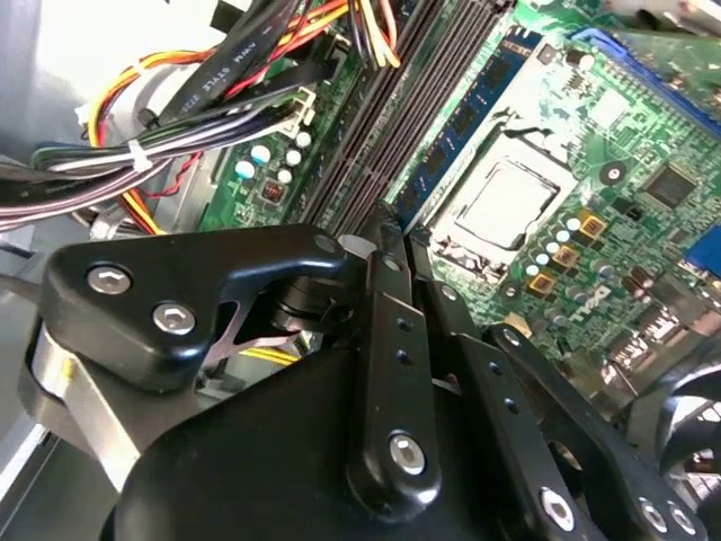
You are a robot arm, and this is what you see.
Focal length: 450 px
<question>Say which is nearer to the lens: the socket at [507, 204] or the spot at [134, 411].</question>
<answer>Pretty sure it's the spot at [134, 411].</answer>
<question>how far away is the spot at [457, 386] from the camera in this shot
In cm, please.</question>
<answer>Depth: 9.2 cm.</answer>
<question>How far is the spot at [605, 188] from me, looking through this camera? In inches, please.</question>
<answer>Roughly 8.1 in.</answer>
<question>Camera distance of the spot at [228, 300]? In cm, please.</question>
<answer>Roughly 8.8 cm.</answer>
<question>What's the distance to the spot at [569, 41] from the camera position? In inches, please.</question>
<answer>It's roughly 6.8 in from the lens.</answer>
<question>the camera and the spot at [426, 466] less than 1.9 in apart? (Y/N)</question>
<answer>N</answer>
